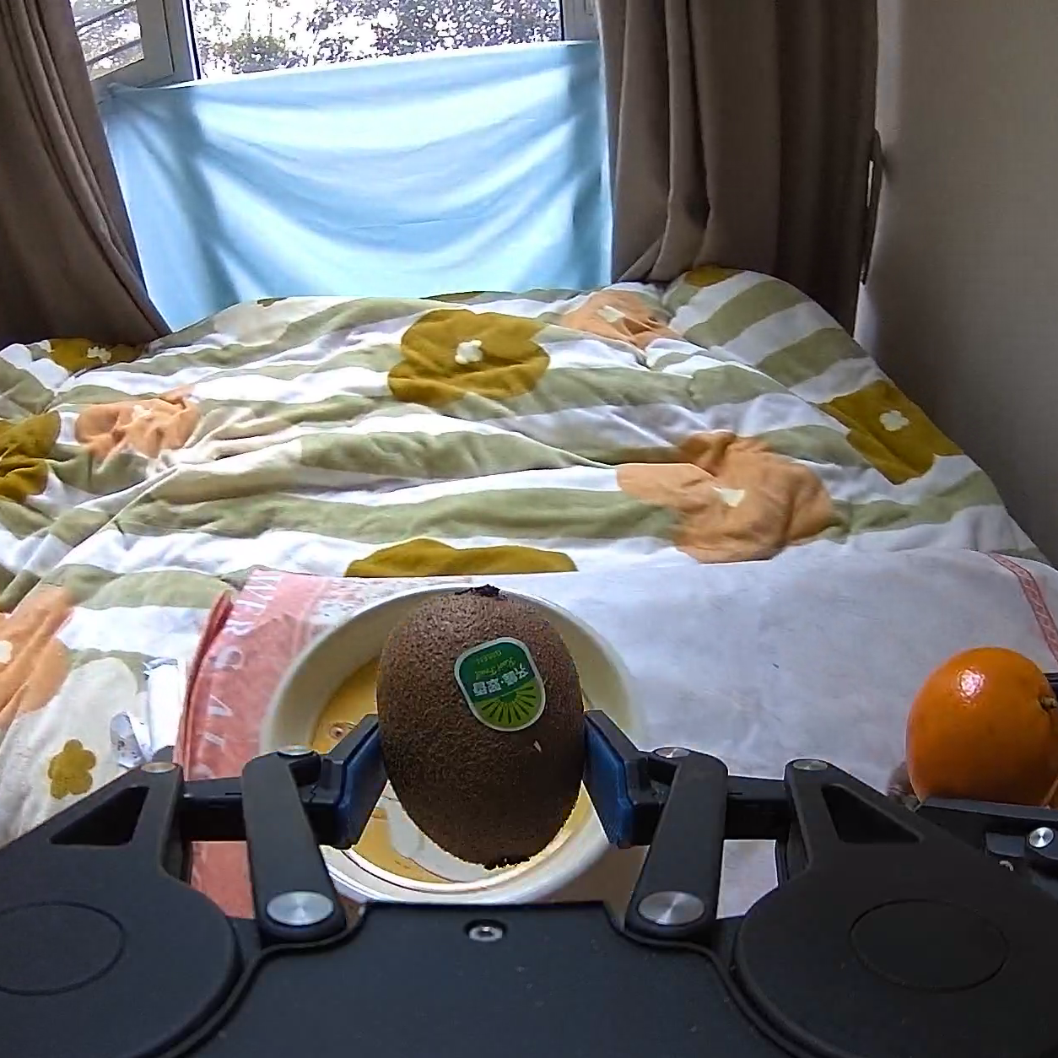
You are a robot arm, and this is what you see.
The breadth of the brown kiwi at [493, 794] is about 4 cm.
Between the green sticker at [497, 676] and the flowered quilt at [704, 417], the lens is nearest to the green sticker.
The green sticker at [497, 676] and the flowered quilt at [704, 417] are 82 cm apart.
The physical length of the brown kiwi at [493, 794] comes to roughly 6 cm.
